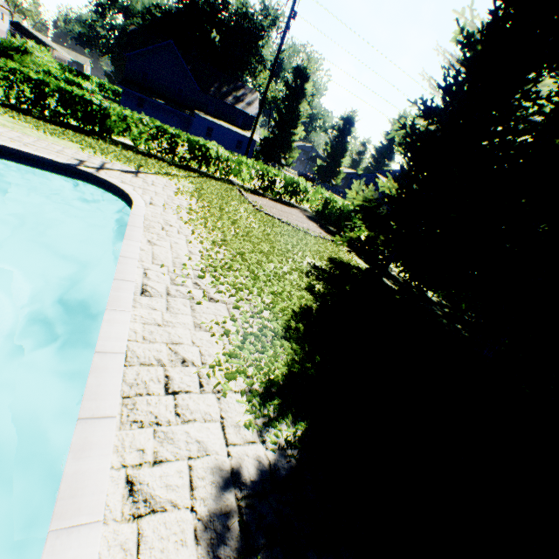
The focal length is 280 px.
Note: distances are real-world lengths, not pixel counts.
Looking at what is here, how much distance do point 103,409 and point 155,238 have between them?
4563mm

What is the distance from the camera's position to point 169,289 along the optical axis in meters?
4.88

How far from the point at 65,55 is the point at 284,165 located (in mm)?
81269

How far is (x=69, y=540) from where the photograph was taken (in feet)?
6.02

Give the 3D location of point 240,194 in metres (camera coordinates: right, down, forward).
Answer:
(-2.18, -4.78, 15.68)

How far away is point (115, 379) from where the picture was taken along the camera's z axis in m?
2.96

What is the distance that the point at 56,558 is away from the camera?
1.75 meters

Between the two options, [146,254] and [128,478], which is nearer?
[128,478]

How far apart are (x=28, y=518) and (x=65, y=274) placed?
6.95 m

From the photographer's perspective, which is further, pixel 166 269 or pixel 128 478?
pixel 166 269

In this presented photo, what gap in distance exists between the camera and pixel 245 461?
9.07 ft

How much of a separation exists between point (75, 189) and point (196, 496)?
1018cm

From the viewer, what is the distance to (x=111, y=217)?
925cm

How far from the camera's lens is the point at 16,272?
798 cm

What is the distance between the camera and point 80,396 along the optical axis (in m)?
5.39

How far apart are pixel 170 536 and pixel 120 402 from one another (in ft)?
4.18

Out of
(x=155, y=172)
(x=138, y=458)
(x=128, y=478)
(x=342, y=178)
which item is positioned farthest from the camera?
(x=342, y=178)

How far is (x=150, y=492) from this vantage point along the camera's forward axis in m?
2.26

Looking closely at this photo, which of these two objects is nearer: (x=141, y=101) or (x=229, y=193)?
(x=229, y=193)

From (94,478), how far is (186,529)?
812 mm

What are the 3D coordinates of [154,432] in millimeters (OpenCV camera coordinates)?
(-1198, 1465, 2672)

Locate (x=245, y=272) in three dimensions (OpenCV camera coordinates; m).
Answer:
(-0.81, -0.18, 6.71)

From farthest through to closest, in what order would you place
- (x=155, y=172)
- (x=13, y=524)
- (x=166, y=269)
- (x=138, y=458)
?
(x=155, y=172) → (x=166, y=269) → (x=13, y=524) → (x=138, y=458)
